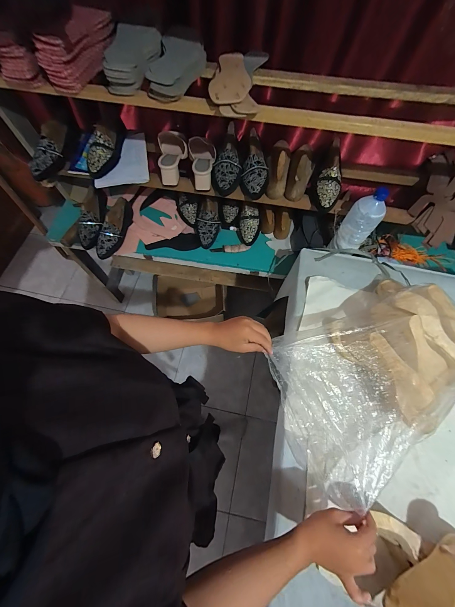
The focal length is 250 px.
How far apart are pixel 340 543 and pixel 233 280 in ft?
3.555

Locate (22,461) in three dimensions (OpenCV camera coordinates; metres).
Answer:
(-0.132, 0.102, 0.158)

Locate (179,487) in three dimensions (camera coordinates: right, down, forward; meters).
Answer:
(-0.052, 0.200, 0.267)

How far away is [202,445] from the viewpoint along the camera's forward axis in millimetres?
436

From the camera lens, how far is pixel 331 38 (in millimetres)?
603

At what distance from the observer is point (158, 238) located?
2.994 feet

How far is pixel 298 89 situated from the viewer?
1.998ft

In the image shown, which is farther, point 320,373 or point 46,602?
point 320,373

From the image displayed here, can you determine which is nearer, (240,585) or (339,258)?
(240,585)

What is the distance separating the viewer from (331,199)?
0.707 m

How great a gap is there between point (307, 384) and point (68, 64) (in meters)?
0.779

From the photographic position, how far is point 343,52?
0.629 metres

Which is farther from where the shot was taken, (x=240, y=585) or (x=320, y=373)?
(x=320, y=373)

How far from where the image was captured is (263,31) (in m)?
0.621

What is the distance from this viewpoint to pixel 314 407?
465mm

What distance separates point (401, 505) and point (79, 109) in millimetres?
1264

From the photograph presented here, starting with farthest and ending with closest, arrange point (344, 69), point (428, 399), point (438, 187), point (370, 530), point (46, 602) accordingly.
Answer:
point (438, 187), point (344, 69), point (428, 399), point (370, 530), point (46, 602)

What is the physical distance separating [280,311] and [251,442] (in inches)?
28.85

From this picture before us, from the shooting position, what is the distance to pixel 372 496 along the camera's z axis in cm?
42.0

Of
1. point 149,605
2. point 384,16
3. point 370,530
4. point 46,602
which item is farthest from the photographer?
point 384,16

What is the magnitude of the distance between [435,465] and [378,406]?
26.4 cm

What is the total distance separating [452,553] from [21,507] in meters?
0.646

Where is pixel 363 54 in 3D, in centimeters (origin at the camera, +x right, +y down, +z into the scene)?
(34.4, -63.2, 62.3)
